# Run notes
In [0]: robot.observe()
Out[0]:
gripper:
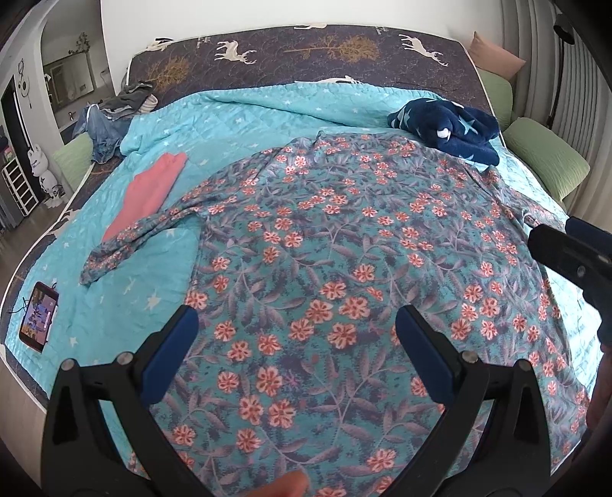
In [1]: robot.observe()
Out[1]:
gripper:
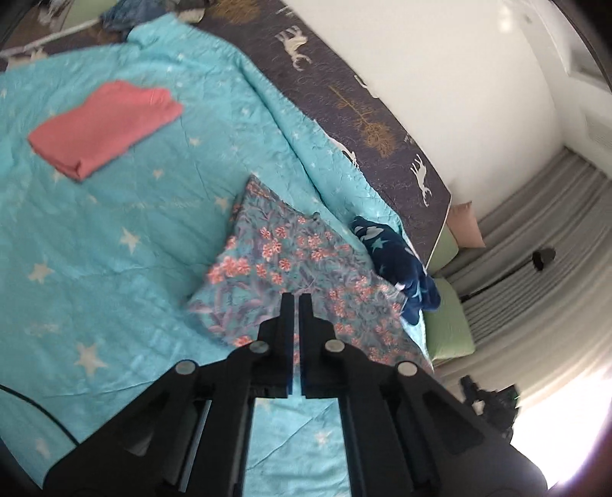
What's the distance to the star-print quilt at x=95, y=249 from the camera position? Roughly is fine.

16 cm

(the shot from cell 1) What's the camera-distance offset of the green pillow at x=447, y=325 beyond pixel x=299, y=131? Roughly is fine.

31 cm

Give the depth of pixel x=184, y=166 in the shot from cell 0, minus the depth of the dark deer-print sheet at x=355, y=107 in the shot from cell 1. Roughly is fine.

-44 cm

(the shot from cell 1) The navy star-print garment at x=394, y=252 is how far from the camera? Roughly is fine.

56 cm

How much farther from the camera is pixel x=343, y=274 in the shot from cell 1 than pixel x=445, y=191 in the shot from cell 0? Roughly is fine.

11 cm

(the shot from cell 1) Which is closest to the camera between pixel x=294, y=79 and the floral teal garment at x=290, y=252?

the floral teal garment at x=290, y=252

